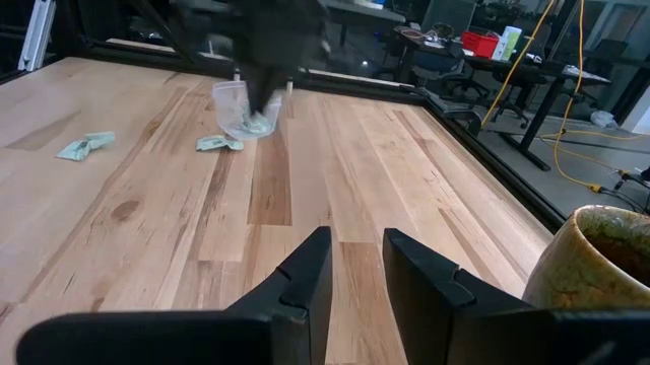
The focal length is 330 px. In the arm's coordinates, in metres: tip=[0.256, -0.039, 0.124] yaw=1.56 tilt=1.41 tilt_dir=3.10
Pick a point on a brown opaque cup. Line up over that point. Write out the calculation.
Brown opaque cup: pixel (590, 274)
Going straight down, the gripper lands: below the picture
Offset right in the picture ~ 0.142 m
Offset up in the picture ~ 0.046 m
Picture right, in the arm's axes = (cos(yaw), sin(yaw)) = (cos(1.56), sin(1.56)) = (0.011, 1.000)
Picture up, in the arm's axes = (-sin(yaw), cos(yaw)) = (-1.000, 0.011)
Move = offset right * picture right + offset up * picture up = 0.142 * (0.011, 1.000) + 0.046 * (-1.000, 0.011) = (-0.044, 0.143) m
Goal = tip + move = (0.256, -0.039) + (-0.044, 0.143) = (0.212, 0.104) m
Distance to move = sqrt((-0.044)**2 + 0.143**2) = 0.150 m
Lined up before the move (within 0.02 m)? 0.150 >= 0.02, so no
